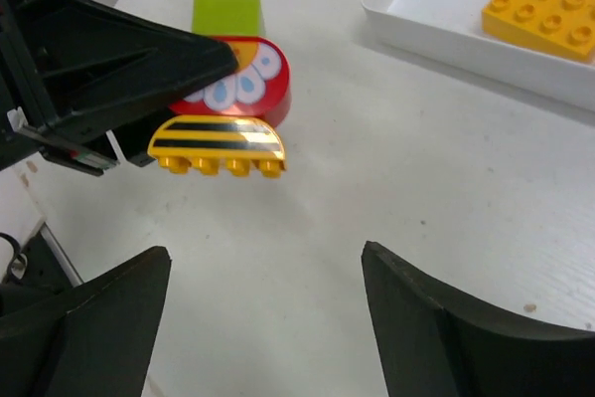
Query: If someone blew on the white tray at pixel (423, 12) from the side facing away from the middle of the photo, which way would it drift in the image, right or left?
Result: left
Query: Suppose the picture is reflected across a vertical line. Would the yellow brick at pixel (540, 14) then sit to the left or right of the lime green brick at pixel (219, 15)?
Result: left
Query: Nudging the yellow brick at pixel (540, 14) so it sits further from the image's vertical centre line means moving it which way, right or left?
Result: right
